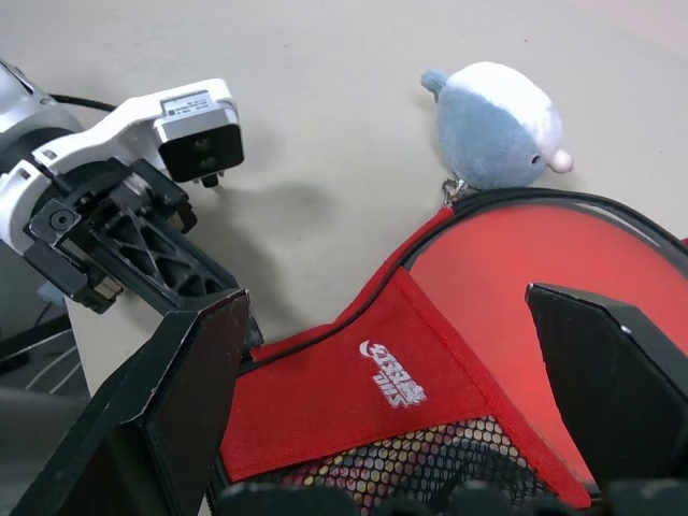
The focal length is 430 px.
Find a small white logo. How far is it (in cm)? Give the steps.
Pixel: (393, 385)
Opposite edges: (360, 344), (414, 405)
Size in the image = sqrt((414 - 360)^2 + (405 - 344)^2) = 81 px
Real size: about 3.6 cm
Distance from the camera = focal length * real size / size in the image = 430 * 3.6 / 81 = 19.1 cm
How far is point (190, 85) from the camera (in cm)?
18.2
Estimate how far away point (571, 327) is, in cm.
8.3
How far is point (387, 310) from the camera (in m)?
0.207
